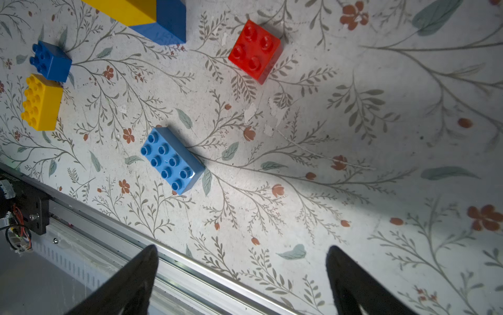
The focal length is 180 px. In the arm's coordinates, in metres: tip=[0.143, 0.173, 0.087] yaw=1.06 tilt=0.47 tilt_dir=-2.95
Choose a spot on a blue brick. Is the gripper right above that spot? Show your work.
Blue brick: at (180, 168)
Going straight down, the gripper lands at: (270, 200)
Gap right in the picture ≈ -0.087 m
Gap up in the picture ≈ 0.027 m
Picture right, in the arm's axes = (cos(yaw), sin(yaw)) = (cos(1.06), sin(1.06)) = (0.489, 0.872)
Picture up, in the arm's axes = (-sin(yaw), cos(yaw)) = (-0.872, 0.489)
Move = gap right × picture right + gap up × picture up = -0.087 × (0.489, 0.872) + 0.027 × (-0.872, 0.489) = (-0.066, -0.063) m
Goal = tip + move = (0.143, 0.173) + (-0.066, -0.063) = (0.077, 0.110) m
Length of the move = √((-0.066)² + (-0.063)²) = 0.091 m
Lined up (within 0.02 m)? 0.091 ≥ 0.02, so no
